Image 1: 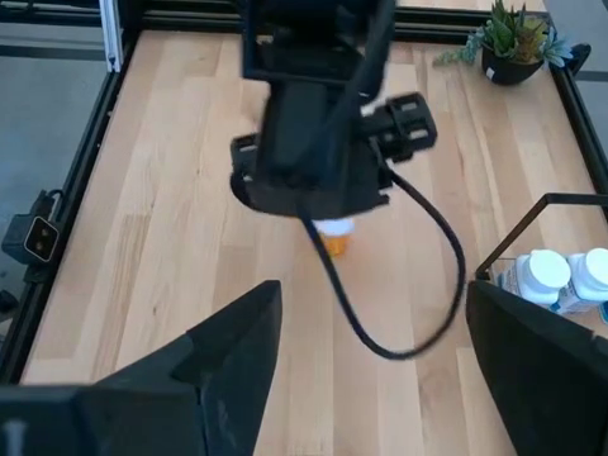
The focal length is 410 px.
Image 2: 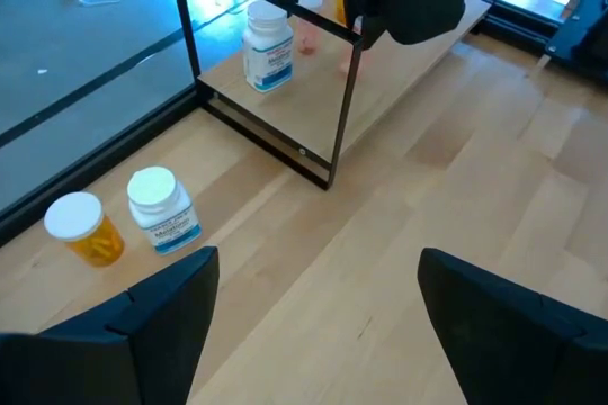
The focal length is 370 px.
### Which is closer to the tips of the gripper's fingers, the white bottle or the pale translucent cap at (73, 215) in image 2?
the white bottle

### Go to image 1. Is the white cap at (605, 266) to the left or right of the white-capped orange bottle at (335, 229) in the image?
right

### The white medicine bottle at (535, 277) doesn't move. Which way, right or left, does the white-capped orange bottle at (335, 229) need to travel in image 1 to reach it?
right

